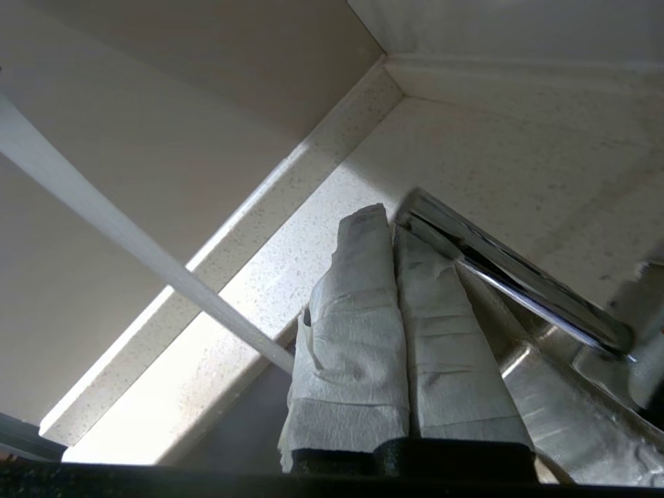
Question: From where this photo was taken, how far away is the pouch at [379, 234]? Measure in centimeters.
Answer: I don't see any pouch in this image.

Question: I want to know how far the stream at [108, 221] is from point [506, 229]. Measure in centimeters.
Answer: Point [506, 229] lies at a distance from the stream at [108, 221] of about 22.1 cm.

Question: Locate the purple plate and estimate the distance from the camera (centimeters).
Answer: I don't see any purple plate in this image.

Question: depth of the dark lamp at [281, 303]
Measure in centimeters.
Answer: I can't find the dark lamp in this picture.

